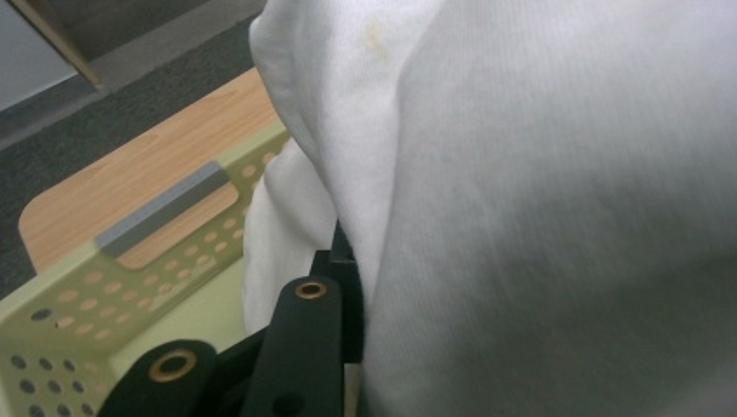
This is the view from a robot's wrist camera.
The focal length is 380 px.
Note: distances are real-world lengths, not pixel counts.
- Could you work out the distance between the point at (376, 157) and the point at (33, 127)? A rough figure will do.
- Around 1.54 metres.
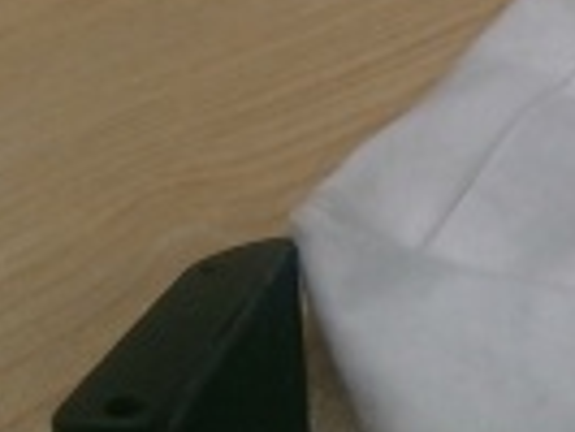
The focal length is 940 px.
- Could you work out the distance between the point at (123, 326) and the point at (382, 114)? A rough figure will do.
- Around 0.04 metres.
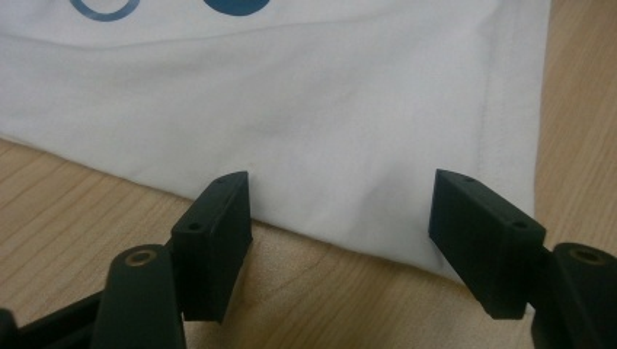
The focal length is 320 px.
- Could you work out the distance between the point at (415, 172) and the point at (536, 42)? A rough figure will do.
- Around 0.10 metres.
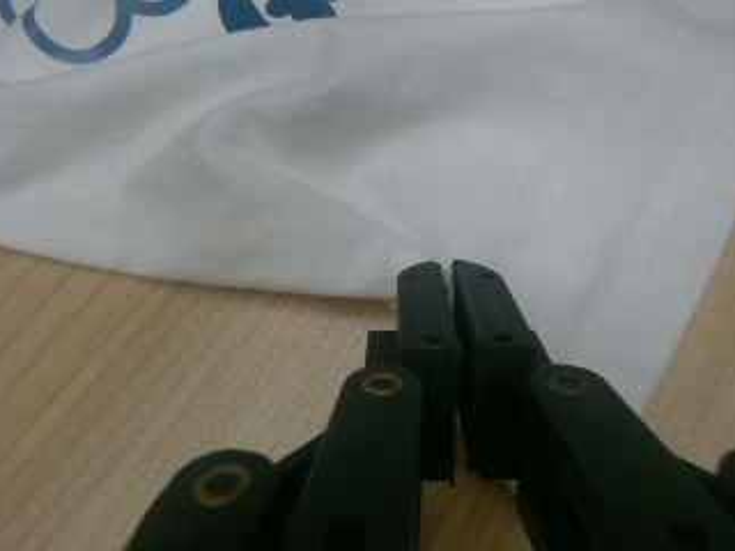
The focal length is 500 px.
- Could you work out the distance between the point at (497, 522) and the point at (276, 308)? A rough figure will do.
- Around 0.07 metres.
